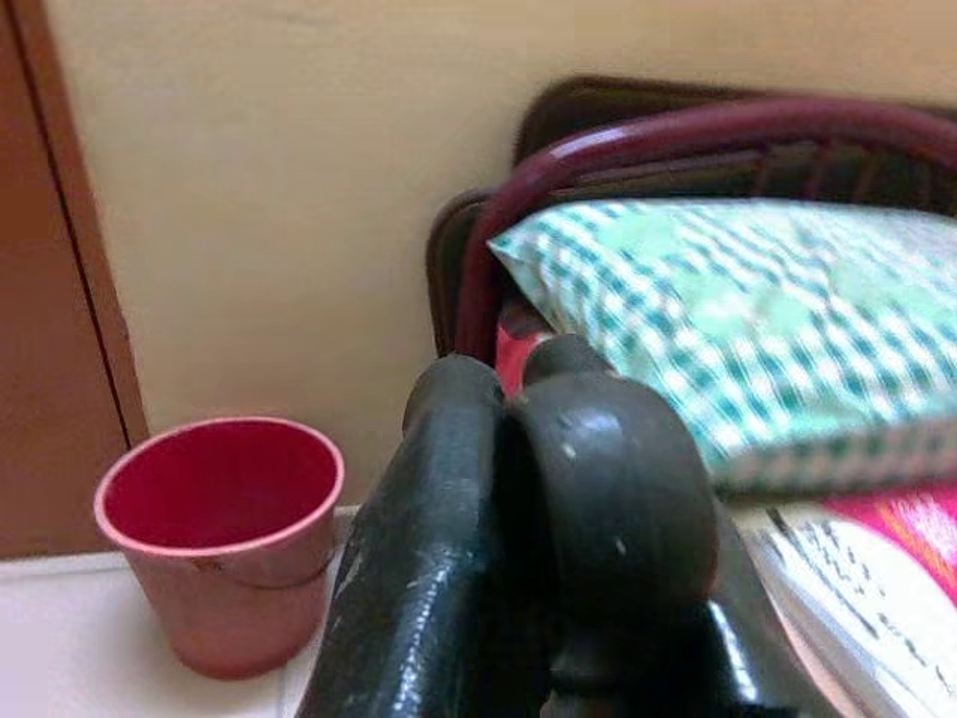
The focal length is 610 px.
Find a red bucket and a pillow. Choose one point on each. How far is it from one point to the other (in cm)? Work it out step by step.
Red bucket: at (217, 507), depth ~ 91.8 cm
Pillow: at (793, 325), depth ~ 43.0 cm
Offset in the image plane ~ 67.1 cm
Depth offset = 91.8 - 43.0 = 48.8 cm
Straight-line distance = sqrt(offset in the image plane**2 + depth offset**2) = sqrt(67.1**2 + 48.8**2) = 83.0 cm
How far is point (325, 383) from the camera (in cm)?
90.3
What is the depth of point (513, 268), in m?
0.67
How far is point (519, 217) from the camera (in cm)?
69.0
